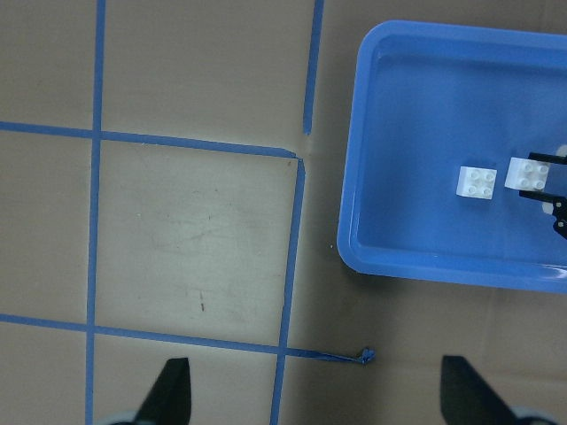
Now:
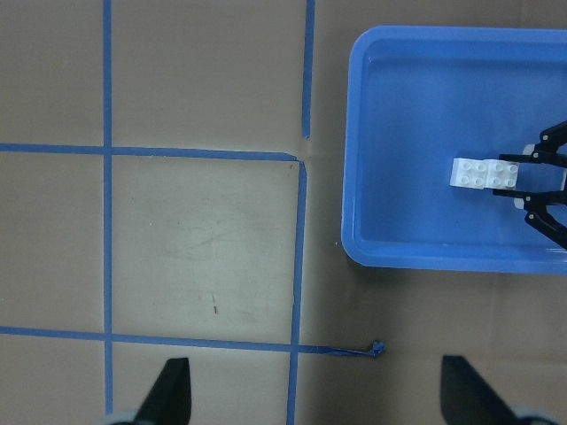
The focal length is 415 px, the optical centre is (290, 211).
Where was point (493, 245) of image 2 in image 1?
[494, 258]
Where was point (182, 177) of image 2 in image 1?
[174, 168]
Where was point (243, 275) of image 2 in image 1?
[233, 274]
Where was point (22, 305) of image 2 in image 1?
[2, 290]
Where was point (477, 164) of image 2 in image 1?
[485, 173]
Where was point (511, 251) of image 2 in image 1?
[512, 265]
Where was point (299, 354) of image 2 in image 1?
[287, 357]
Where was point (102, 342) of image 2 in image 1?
[84, 333]
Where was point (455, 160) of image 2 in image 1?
[462, 169]
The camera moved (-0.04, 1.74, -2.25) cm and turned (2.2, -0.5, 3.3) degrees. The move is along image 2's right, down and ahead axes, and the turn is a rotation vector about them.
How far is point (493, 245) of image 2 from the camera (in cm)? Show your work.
Match in image 1: (494, 258)
Lens distortion: small
Corrected for the turn = (494, 258) rotated by (-2.2, 0.5, -3.3) degrees = (502, 262)
Disparity in y = 262 − 245 = 17 px
Pixels from centre = 262 − 211 = 51 px
Depth = (focal length × move down − pixels from centre × move ahead) / disparity = (415 × 1.74 − 51 × (-2.25)) / 17 = (722.1 − (-114.75)) / 17 = 836.85 / 17 = 49.2 cm
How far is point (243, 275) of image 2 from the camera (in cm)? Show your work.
Match in image 1: (233, 274)
Lens distortion: small
Corrected for the turn = (233, 274) rotated by (-2.2, 0.5, -3.3) degrees = (241, 293)
Disparity in y = 293 − 275 = 18 px
Pixels from centre = 293 − 211 = 82 px
Depth = (focal length × move down − pixels from centre × move ahead) / disparity = (415 × 1.74 − 82 × (-2.25)) / 18 = (722.1 − (-184.5)) / 18 = 906.6 / 18 = 50.4 cm
